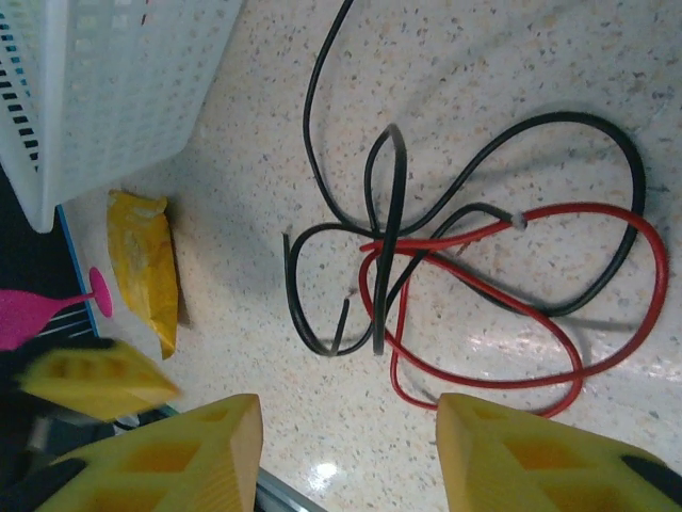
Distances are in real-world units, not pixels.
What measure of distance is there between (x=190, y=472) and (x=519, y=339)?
14.1 cm

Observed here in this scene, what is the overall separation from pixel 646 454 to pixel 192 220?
0.33m

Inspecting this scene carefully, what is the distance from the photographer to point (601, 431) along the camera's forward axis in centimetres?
15.2

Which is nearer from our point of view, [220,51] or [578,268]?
[578,268]

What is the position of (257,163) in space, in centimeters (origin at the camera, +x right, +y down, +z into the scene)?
(-5.2, -5.9, 25.6)

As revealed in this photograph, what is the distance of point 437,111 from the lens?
166 millimetres

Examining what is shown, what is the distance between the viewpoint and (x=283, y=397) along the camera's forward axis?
30.5 cm

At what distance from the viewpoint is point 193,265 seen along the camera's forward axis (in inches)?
13.92

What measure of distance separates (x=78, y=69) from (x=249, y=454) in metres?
0.17

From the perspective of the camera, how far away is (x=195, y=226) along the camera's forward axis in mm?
335

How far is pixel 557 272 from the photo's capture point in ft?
0.49

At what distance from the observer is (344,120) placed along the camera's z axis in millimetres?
200

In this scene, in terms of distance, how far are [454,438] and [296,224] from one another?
0.18m

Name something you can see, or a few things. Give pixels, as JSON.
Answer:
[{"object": "black strand", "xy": [392, 246]}]

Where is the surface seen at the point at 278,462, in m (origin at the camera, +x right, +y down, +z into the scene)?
(-0.052, 0.163, 0.336)

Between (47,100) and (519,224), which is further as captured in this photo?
(47,100)

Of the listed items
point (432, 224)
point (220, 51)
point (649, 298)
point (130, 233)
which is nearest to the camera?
point (649, 298)

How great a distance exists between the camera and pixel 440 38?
0.517ft
